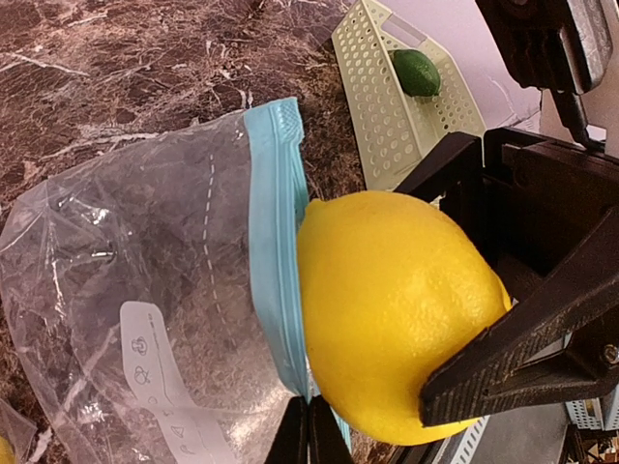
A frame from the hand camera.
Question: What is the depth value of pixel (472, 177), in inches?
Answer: Maybe 4.9 in.

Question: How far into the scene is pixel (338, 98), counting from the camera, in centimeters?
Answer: It's 37.3 cm away.

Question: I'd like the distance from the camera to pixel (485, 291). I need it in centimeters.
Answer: Somewhere near 6.9 cm.

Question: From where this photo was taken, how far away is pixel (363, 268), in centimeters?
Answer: That's 7.4 cm.

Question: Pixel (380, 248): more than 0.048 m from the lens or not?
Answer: yep

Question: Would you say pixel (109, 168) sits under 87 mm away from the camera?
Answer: nope

